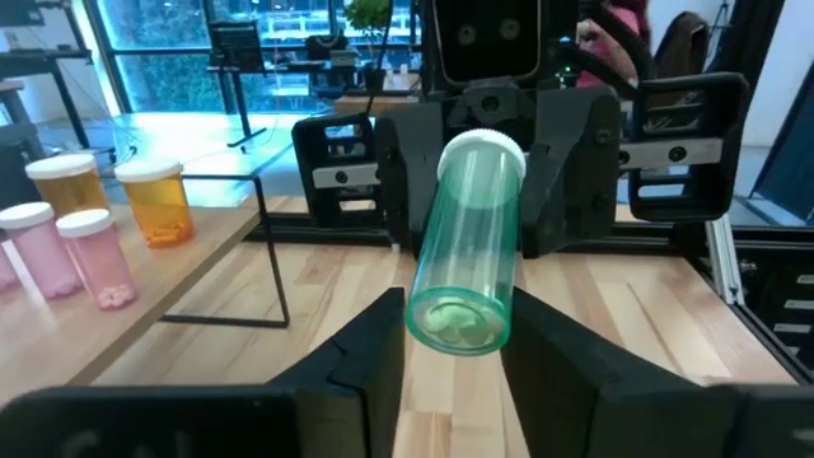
> If a point cloud filter discards everything nearer than a cutoff distance, which of the teal medicine bottle at (459,304) or the white cap at (83,223) could survive while the other is cut?
the white cap
> Which piece, right or left, would the white cap at (83,223) land in if the picture were sliced top to bottom at a point between the white cap at (83,223) and the teal medicine bottle at (459,304)?
left
> If a ripple spread out evenly in all directions from the camera, which object would it pass first, the teal medicine bottle at (459,304) or the white cap at (83,223)?
the teal medicine bottle
